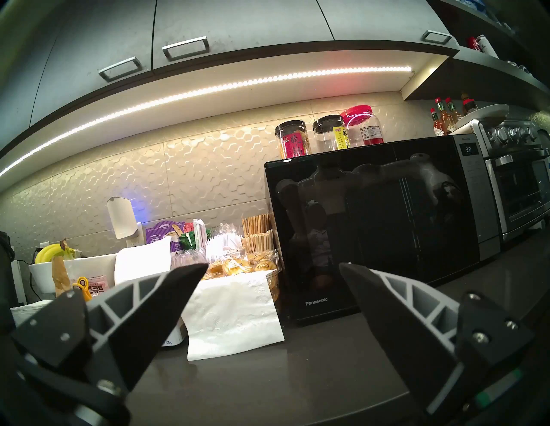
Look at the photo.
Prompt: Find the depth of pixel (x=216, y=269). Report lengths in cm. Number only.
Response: 46.0

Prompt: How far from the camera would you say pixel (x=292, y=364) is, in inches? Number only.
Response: 10.3

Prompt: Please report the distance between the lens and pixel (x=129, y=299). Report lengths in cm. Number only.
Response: 7.1

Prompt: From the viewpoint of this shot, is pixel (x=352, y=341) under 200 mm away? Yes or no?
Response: No.

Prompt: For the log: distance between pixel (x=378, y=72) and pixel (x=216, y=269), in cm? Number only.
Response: 81.1

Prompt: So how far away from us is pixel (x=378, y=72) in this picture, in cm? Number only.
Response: 65.4

